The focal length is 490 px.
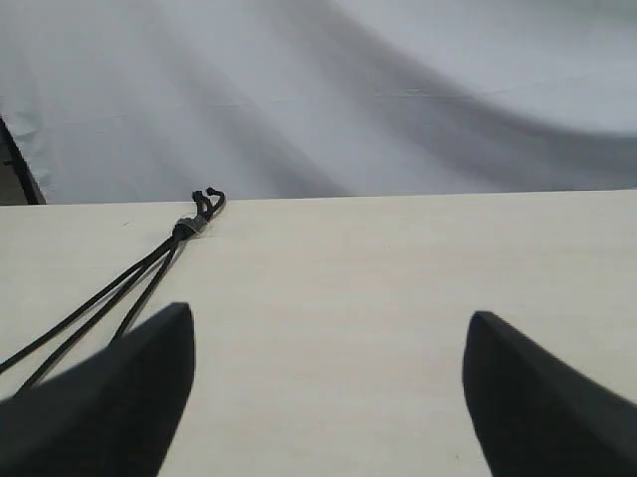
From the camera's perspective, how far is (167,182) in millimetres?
1135

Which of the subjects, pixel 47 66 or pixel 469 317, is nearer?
pixel 469 317

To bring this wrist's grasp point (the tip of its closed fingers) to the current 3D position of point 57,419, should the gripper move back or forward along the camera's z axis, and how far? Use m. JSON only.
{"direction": "back", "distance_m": 0.054}

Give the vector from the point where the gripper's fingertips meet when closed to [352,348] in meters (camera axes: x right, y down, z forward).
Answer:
(0.029, 0.077, 0.299)

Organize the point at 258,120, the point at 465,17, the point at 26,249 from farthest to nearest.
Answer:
1. the point at 258,120
2. the point at 465,17
3. the point at 26,249

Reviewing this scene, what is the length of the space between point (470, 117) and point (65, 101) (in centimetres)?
86.2

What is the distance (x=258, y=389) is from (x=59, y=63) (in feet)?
3.126

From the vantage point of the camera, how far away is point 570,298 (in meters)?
0.449

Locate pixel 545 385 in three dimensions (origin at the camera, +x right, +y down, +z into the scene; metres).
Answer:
(0.038, 0.028, 0.083)

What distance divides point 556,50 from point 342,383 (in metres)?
0.697

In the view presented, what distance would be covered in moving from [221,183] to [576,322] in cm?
82.5

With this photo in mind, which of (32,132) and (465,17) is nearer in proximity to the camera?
(465,17)

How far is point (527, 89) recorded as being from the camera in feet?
2.785

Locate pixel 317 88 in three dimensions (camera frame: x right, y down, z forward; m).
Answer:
(-0.001, -0.254, 0.957)

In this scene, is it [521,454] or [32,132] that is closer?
[521,454]

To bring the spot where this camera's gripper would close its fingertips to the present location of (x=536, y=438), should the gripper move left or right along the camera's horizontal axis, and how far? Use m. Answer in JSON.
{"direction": "right", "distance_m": 0.036}

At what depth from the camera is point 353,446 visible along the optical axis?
1.091ft

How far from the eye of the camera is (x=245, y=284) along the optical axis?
0.526 meters

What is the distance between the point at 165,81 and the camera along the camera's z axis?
3.335ft

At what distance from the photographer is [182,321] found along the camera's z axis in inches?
4.29

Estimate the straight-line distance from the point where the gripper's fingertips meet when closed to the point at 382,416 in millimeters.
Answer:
260

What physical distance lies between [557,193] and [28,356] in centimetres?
63.0

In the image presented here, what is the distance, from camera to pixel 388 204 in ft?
2.206

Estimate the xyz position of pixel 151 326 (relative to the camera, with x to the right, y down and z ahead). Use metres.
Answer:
(-0.034, 0.022, 0.102)

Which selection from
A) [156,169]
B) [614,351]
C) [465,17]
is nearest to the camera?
[614,351]

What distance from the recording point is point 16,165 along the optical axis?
120.9cm

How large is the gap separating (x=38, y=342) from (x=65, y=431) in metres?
0.476
